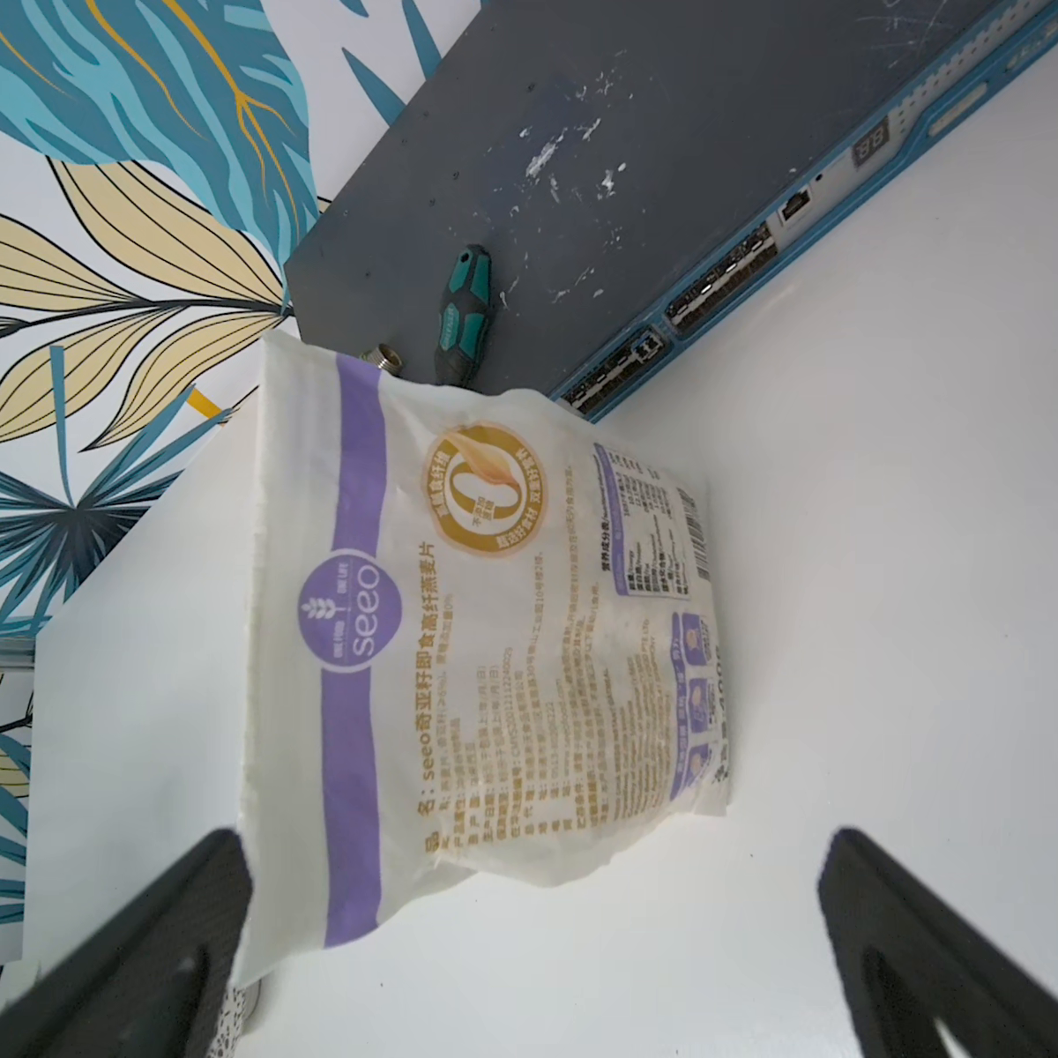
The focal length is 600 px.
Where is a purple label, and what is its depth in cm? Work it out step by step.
Pixel: (347, 600)
Endpoints: (311, 574), (384, 647)
Size in pixels = √((384 - 311)² + (647 - 574)²) = 103 px
Real size ≈ 2.8 cm
Depth = focal length · real size / size in pixels = 600 · 2.8 / 103 = 16.3 cm
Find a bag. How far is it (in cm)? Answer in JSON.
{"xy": [488, 718], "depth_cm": 18.2}
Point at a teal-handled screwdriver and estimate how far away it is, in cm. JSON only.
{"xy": [465, 299], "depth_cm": 33.4}
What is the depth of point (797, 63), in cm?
27.3
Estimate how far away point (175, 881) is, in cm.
7.8
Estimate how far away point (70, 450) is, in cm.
60.4
